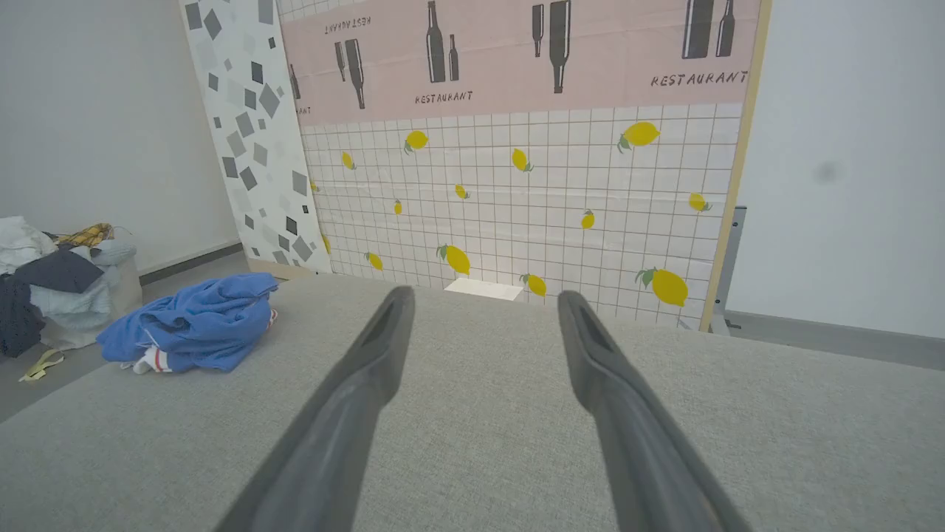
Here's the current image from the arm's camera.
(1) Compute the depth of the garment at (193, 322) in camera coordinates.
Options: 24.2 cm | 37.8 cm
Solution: 37.8 cm
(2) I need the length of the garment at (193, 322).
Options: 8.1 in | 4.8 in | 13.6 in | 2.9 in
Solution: 8.1 in
